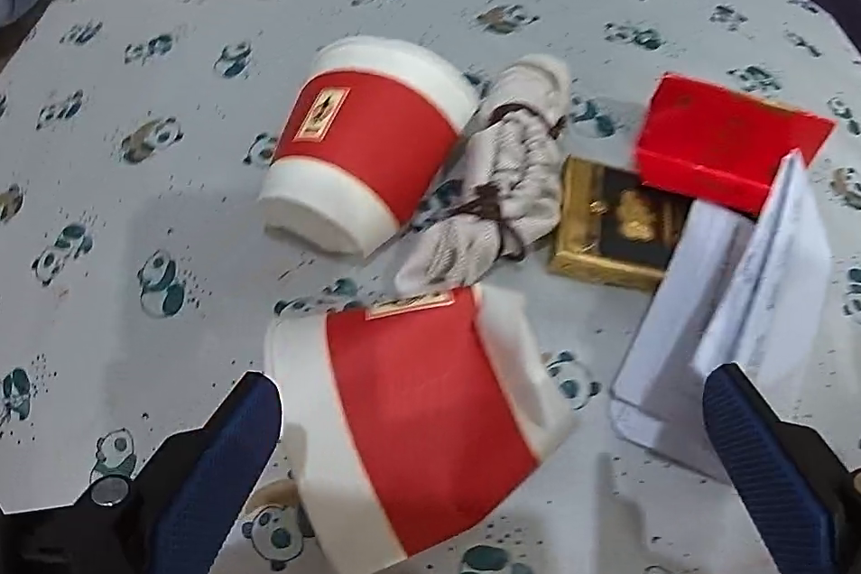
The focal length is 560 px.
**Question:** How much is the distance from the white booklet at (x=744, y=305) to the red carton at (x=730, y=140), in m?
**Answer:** approx. 0.116 m

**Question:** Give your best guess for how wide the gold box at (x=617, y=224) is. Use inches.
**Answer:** approx. 2.0 in

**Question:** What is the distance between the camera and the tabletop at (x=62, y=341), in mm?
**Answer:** approx. 179 mm

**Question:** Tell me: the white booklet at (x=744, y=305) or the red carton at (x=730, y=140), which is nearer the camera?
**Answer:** the white booklet

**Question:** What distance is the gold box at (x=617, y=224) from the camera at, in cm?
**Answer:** approx. 22.4 cm

